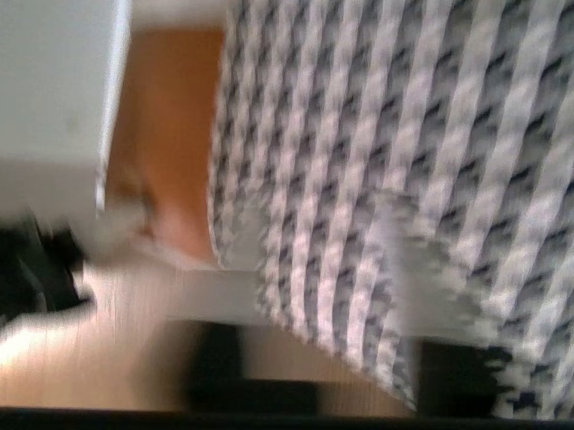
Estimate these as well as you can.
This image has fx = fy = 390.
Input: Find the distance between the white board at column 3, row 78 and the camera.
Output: 46.7 centimeters
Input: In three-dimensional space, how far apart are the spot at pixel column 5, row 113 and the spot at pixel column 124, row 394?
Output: 49.7 centimeters
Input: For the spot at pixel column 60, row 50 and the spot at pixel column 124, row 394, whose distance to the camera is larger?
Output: The spot at pixel column 124, row 394
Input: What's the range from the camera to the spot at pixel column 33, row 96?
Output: 49.7 centimeters
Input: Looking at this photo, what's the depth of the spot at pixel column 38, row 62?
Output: 49.2 centimeters
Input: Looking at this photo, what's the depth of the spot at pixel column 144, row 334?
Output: 64.7 centimeters
